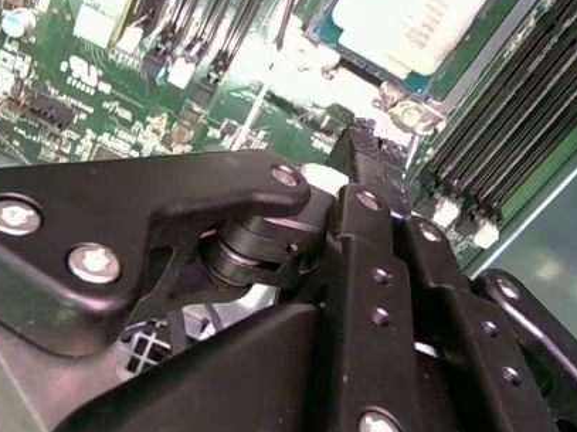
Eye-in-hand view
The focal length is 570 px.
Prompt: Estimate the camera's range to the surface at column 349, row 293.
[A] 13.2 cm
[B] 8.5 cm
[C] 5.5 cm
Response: [B] 8.5 cm

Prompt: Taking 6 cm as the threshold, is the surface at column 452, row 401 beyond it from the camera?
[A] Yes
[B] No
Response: [A] Yes

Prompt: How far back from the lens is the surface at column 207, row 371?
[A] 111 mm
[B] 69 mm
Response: [B] 69 mm

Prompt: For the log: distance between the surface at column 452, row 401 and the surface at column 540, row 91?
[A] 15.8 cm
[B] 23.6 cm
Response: [A] 15.8 cm

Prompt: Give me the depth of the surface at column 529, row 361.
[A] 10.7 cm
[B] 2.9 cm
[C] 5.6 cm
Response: [A] 10.7 cm

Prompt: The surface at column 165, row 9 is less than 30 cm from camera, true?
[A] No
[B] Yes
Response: [B] Yes

